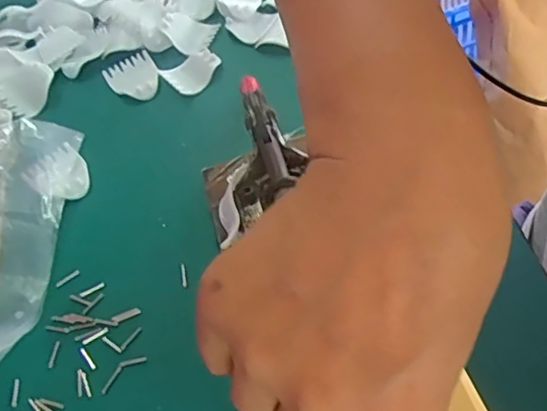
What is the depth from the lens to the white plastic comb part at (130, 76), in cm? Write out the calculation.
Edge pixels: (111, 90), (156, 65)
True span across the view: about 4.1 cm
Apparent span = sqrt((156 - 111)^2 + (90 - 65)^2) = 51 px
Focal length: about 570 px
Distance from the camera = focal length * true span / apparent span = 570 * 4.1 / 51 = 45.8 cm
